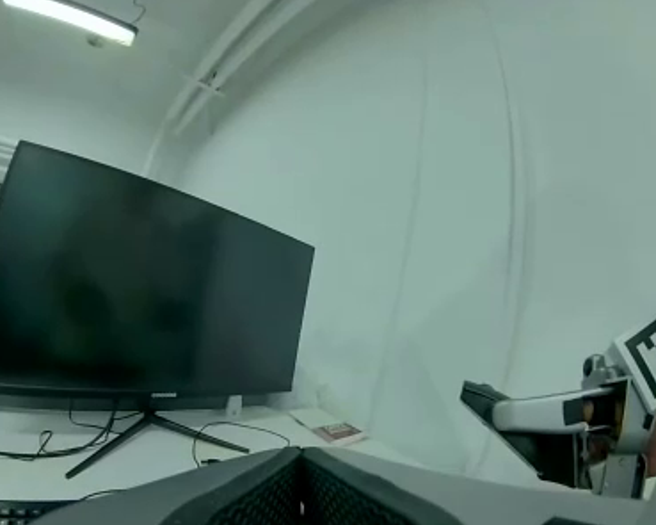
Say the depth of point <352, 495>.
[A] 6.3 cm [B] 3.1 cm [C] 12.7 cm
[A] 6.3 cm
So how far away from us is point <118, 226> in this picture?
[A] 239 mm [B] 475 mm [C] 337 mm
[C] 337 mm
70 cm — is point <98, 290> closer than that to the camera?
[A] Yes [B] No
[A] Yes
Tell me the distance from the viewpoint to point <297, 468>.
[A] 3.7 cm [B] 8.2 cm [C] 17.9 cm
[B] 8.2 cm
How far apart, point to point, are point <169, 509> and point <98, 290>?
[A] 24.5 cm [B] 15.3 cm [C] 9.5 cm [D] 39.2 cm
[D] 39.2 cm
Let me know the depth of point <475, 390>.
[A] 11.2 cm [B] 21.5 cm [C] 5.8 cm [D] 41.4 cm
[B] 21.5 cm
